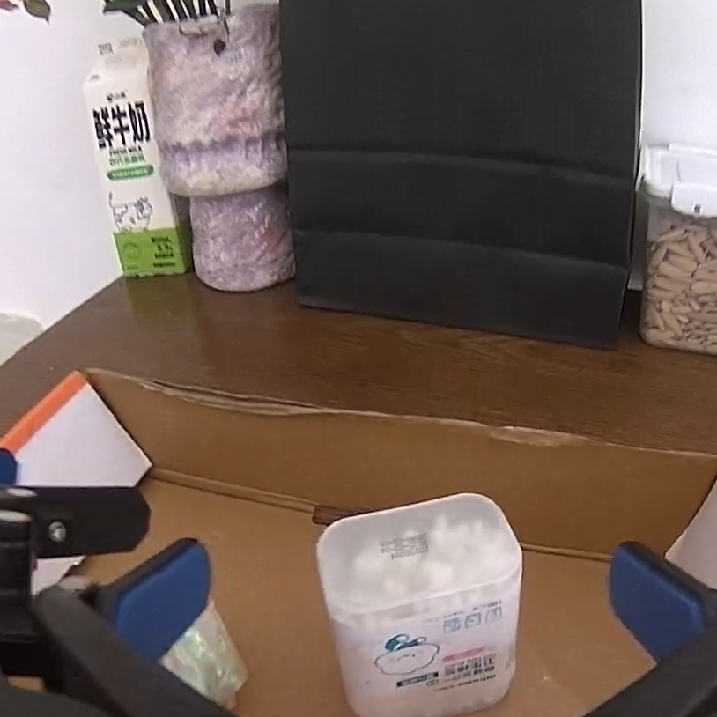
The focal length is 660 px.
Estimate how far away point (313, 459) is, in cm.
31.0
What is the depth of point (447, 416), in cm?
39.9
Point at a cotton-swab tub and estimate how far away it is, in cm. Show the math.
Position in the image: (422, 607)
Endpoints: (332, 632), (520, 591)
Size in pixels = √((520 − 332)² + (632 − 591)²) = 192 px
Real size ≈ 6.0 cm
Distance from the camera = focal length × real size ÷ size in pixels = 660 × 6.0 ÷ 192 = 20.6 cm
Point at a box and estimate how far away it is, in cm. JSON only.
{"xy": [429, 448], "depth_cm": 28.3}
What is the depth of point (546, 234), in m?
0.419
